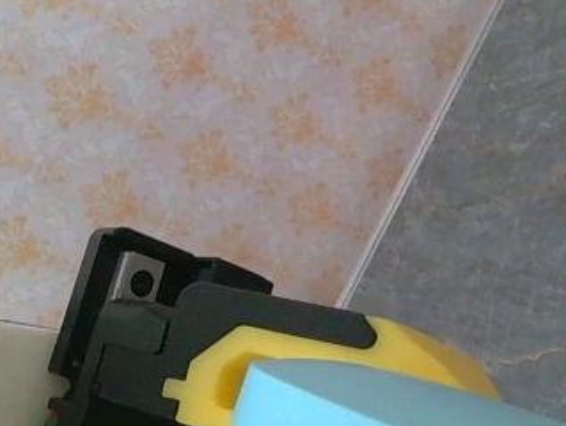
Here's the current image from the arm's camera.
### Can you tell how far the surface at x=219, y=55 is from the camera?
The camera is 0.647 m from the surface at x=219, y=55.

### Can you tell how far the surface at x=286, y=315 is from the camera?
The camera is 0.120 m from the surface at x=286, y=315.

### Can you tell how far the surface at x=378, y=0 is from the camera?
The camera is 0.688 m from the surface at x=378, y=0.

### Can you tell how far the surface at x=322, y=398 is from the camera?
The camera is 0.070 m from the surface at x=322, y=398.

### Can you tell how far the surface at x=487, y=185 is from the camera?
The camera is 0.549 m from the surface at x=487, y=185.

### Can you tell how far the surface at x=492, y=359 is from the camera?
The camera is 0.472 m from the surface at x=492, y=359.

